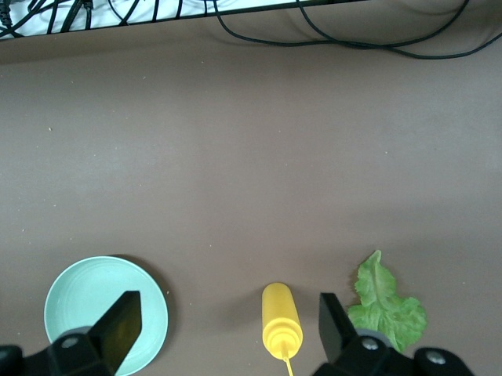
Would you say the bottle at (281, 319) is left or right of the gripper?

right

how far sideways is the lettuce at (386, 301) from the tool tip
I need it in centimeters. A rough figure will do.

right 22

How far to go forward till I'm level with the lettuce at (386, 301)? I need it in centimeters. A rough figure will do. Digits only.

29

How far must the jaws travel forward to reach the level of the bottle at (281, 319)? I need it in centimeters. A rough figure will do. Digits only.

18

